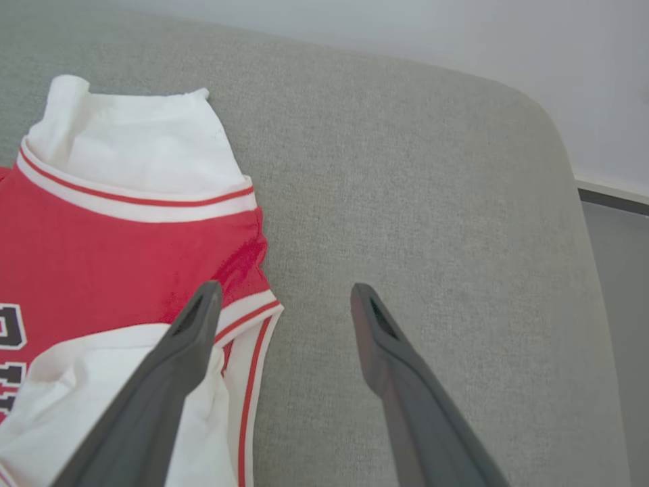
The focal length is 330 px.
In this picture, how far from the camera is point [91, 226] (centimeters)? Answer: It's 18.0 cm away.
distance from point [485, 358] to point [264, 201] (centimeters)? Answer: About 18.1 cm, straight-line.
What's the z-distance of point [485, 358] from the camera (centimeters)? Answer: The depth is 23.2 cm.
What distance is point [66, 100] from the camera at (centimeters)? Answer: 19.0 cm or so.
